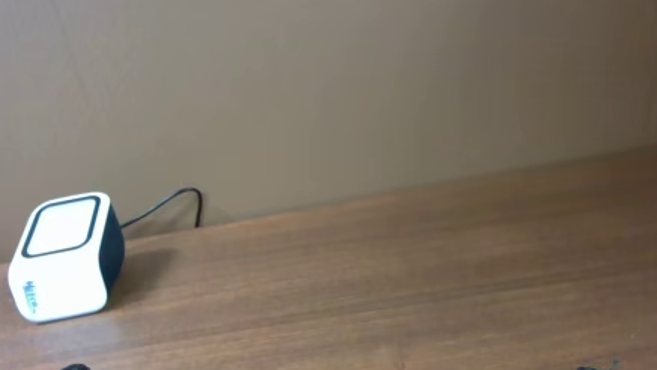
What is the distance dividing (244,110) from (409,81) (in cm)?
20.2

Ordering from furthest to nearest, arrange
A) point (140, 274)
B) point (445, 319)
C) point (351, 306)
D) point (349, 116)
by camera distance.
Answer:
point (349, 116) > point (140, 274) > point (351, 306) > point (445, 319)

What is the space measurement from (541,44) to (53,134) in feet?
1.96

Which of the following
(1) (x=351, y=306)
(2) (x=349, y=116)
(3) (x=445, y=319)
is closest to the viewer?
(3) (x=445, y=319)

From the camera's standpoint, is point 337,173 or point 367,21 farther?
point 337,173

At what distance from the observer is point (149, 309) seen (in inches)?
18.72

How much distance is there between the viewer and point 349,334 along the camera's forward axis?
39.3 cm

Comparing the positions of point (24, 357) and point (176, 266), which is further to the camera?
point (176, 266)

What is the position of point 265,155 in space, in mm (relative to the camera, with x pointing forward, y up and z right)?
(616, 36, -79)

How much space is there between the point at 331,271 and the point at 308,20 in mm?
284

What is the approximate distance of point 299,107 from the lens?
0.60 meters

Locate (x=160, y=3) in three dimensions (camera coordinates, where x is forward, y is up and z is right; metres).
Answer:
(0.545, 0.198, -0.185)

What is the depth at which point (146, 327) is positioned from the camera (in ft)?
1.47

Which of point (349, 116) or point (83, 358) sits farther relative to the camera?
point (349, 116)

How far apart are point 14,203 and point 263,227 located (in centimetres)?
31.9

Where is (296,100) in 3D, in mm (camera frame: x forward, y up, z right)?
(594, 101, -38)

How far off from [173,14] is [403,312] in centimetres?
40.4

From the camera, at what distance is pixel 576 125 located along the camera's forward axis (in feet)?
2.07

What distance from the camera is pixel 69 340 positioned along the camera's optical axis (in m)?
0.45

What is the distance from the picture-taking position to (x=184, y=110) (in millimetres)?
589

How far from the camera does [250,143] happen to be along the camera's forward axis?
23.97 inches

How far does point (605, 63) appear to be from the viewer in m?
0.60

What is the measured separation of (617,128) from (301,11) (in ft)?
1.42
